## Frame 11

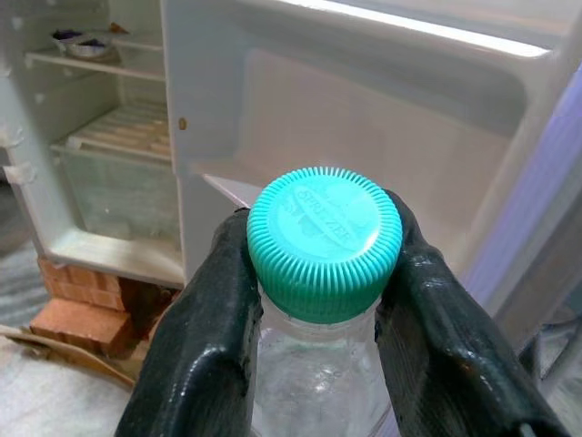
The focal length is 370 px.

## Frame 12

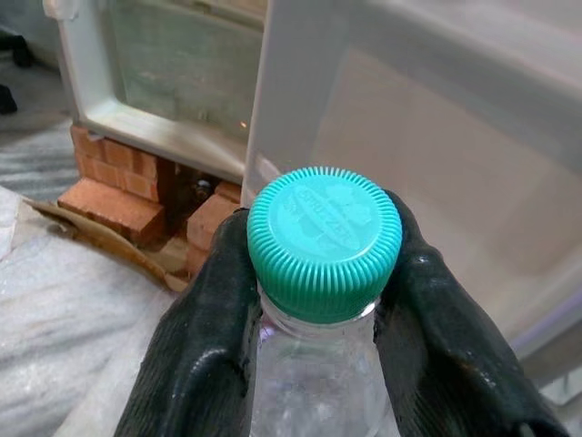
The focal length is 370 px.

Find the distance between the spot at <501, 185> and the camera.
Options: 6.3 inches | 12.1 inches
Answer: 12.1 inches
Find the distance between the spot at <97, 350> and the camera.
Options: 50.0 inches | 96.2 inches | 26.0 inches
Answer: 26.0 inches
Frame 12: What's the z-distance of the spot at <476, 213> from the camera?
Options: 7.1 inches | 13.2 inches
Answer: 13.2 inches
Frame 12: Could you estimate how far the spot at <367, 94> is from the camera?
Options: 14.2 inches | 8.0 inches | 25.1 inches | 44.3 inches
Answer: 14.2 inches
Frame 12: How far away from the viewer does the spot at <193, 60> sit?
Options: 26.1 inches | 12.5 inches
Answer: 26.1 inches
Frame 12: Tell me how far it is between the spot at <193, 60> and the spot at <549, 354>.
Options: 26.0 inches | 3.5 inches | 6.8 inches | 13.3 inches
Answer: 26.0 inches
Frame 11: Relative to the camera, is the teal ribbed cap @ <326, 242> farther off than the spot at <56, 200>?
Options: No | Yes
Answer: No
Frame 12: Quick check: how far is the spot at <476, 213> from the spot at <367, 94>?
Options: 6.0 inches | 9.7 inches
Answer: 6.0 inches
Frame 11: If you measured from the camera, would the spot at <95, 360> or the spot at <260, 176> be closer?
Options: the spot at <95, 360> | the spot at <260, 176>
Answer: the spot at <260, 176>
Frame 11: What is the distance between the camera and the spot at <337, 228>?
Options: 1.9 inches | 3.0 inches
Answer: 3.0 inches
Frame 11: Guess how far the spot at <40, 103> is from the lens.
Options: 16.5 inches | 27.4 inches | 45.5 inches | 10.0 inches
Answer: 27.4 inches
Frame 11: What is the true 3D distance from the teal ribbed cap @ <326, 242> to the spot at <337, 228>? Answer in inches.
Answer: 0.2 inches
